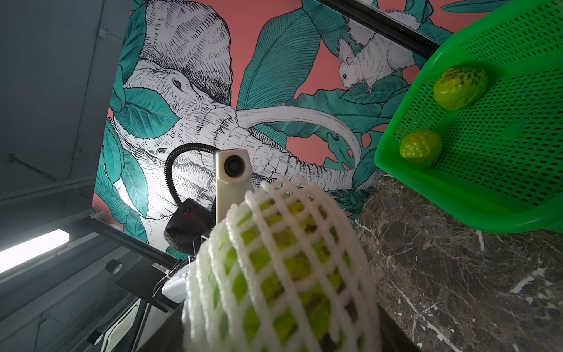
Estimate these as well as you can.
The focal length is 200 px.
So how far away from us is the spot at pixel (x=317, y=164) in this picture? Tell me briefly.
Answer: About 680 mm from the camera.
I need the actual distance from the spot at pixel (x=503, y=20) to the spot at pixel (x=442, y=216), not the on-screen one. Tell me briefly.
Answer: It's about 282 mm.
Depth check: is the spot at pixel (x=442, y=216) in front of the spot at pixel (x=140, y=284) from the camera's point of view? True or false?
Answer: true
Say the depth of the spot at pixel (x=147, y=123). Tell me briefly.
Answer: I'd say 672 mm.
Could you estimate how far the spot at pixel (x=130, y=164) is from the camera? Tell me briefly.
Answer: About 711 mm from the camera.
